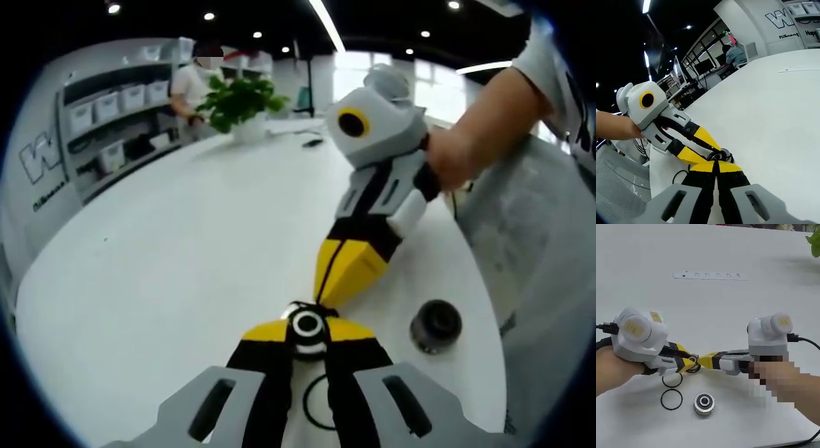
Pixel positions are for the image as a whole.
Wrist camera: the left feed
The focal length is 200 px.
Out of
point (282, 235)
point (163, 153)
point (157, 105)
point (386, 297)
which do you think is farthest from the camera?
point (163, 153)

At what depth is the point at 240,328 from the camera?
13.7 cm

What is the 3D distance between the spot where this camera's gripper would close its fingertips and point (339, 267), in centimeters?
4.0

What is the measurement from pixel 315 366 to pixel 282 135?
922mm

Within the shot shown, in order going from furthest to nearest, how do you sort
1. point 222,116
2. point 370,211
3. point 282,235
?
point 222,116 → point 282,235 → point 370,211

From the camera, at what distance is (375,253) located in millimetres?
119

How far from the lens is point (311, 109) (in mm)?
1799

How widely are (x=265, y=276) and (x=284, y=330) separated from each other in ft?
0.293

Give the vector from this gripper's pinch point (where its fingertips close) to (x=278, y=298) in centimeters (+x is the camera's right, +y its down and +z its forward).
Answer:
(-2.5, 0.0, 4.5)

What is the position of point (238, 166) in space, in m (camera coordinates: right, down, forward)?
(-0.168, -0.161, 0.475)

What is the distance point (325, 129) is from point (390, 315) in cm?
96.4

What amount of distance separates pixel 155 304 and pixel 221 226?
13.8 centimetres

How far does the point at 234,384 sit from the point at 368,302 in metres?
0.129

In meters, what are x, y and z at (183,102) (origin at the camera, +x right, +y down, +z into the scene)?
(-0.911, -0.953, 1.060)

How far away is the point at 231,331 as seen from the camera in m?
0.133

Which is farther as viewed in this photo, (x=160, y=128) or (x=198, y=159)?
(x=160, y=128)

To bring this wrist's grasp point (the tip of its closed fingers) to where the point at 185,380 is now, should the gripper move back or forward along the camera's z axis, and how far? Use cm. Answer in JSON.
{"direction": "back", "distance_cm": 2.2}

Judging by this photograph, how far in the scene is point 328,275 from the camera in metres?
0.127

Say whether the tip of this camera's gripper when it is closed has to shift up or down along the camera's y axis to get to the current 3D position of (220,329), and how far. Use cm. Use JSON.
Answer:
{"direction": "down", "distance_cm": 2.2}

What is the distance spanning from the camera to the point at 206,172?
469 millimetres

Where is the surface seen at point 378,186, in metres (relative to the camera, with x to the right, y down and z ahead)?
(0.058, -0.034, 0.146)

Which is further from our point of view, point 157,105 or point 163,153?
point 163,153

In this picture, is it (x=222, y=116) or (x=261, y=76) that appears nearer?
(x=222, y=116)

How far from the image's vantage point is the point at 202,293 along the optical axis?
0.163m

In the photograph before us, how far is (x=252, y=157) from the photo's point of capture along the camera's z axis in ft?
1.742

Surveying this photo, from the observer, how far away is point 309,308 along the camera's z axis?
12.8cm

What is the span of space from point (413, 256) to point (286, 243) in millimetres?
143
